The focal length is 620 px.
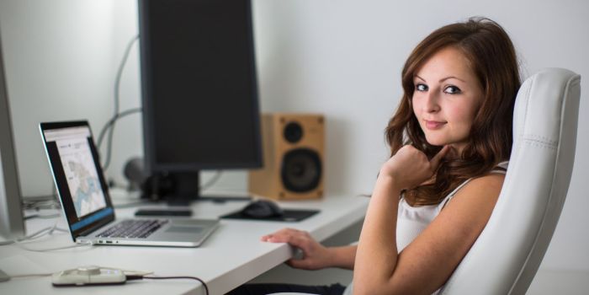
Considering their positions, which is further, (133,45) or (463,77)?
(133,45)

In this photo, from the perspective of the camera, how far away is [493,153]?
3.92ft

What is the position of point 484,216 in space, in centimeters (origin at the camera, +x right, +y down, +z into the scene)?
(33, 12, 107)

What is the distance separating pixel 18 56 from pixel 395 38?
4.14ft

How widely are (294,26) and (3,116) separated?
1504 mm

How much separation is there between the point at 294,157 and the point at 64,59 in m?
0.90

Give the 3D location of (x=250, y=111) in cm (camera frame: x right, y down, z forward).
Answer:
(-15, -12, 214)

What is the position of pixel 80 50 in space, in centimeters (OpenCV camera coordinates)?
(-81, -36, 234)

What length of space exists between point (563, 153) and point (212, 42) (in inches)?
54.8

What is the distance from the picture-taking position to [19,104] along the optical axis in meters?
2.02

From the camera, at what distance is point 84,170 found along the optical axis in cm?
150

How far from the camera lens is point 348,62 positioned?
7.47 ft

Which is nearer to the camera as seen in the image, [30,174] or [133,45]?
[30,174]

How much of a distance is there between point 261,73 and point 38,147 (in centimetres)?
86

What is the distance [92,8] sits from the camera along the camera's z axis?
7.98ft

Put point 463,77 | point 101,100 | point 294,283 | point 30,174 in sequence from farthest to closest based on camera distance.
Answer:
1. point 101,100
2. point 30,174
3. point 294,283
4. point 463,77

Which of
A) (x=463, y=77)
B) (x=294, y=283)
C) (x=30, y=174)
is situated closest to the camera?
(x=463, y=77)

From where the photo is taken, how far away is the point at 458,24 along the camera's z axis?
4.17ft

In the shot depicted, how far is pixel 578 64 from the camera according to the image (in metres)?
1.89

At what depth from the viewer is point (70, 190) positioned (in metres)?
1.37

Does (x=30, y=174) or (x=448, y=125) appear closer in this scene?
(x=448, y=125)

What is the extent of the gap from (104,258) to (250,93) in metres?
1.04

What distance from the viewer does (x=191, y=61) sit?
2082 mm
